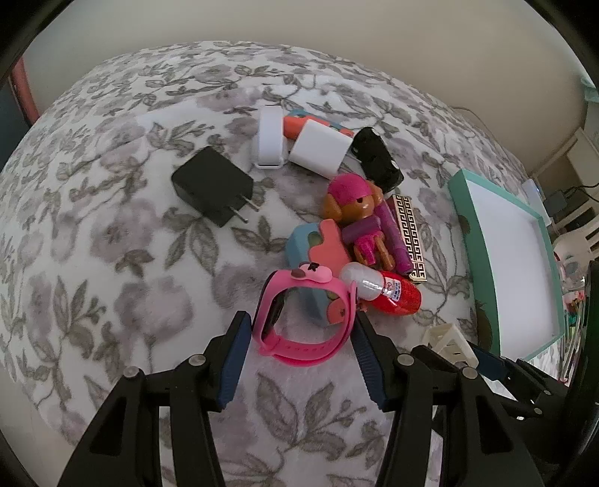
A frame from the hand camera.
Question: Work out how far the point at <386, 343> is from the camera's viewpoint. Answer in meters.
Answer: 0.083

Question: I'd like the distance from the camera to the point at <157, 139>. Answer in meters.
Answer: 0.186

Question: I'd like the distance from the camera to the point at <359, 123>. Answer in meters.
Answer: 0.243

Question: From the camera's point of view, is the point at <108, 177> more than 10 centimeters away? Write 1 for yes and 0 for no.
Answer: 1

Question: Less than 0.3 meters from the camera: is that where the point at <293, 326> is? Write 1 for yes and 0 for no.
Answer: 1

